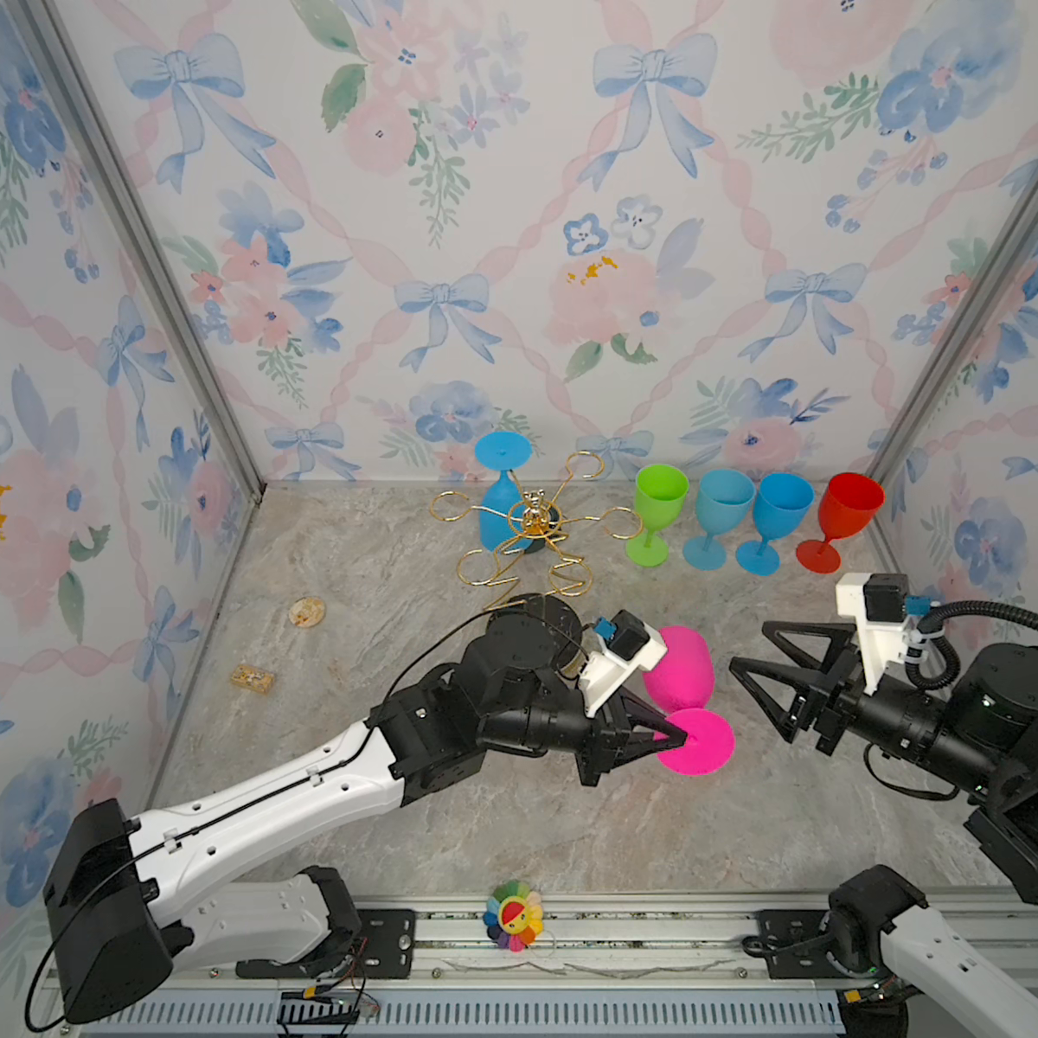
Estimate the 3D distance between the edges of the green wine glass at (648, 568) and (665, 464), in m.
0.20
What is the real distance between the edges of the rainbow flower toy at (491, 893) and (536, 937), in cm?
7.1
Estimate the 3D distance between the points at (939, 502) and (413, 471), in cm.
92.1
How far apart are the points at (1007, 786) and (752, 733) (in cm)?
49.1
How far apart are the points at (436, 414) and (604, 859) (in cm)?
76.1
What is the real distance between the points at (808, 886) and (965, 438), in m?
0.73
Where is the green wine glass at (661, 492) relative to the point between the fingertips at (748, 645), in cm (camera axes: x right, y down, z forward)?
0.5, -17.9, 41.1
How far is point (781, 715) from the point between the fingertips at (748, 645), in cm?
7.3
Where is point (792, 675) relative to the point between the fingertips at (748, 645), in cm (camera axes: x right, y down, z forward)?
1.1, 1.3, -7.3
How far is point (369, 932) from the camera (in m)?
0.76
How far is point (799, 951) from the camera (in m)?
0.75
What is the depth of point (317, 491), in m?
1.23
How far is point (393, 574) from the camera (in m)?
1.11
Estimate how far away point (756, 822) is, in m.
0.85
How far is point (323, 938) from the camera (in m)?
0.63
